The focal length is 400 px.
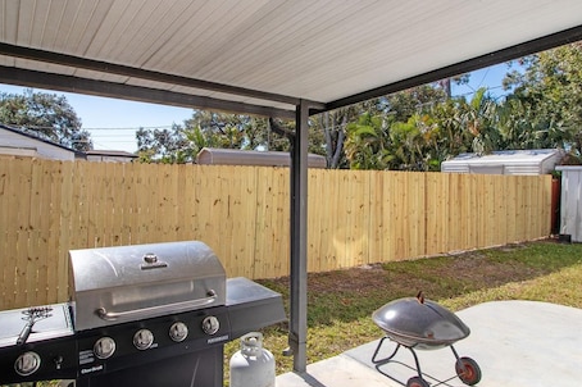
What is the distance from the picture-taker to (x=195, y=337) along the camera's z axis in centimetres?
205

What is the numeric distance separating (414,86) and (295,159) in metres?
1.18

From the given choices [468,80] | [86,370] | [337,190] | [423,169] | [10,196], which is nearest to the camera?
[86,370]

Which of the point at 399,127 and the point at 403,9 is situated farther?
the point at 399,127

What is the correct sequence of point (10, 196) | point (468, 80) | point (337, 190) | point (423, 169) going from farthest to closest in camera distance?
point (468, 80) → point (423, 169) → point (337, 190) → point (10, 196)

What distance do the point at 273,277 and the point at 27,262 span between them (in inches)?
133

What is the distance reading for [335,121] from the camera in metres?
21.1

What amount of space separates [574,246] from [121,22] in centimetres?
1180

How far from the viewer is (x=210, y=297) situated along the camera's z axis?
6.98 ft

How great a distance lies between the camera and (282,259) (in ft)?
21.8

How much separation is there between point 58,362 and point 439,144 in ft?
52.3

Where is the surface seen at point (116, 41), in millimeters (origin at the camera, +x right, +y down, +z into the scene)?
(-1044, -909, 2392)

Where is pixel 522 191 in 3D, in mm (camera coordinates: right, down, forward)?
(6298, -61, 10918)

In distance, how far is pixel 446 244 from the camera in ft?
30.2

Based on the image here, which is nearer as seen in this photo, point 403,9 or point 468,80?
point 403,9

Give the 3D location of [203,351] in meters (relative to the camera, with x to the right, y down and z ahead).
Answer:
(-0.45, 0.81, 2.11)

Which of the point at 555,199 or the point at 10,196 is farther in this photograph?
the point at 555,199

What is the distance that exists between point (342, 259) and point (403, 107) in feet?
49.4

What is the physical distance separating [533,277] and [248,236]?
526cm

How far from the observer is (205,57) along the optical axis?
2678 millimetres

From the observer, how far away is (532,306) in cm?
555

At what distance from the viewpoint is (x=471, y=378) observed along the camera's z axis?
11.0ft

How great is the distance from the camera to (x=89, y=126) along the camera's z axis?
1184 inches
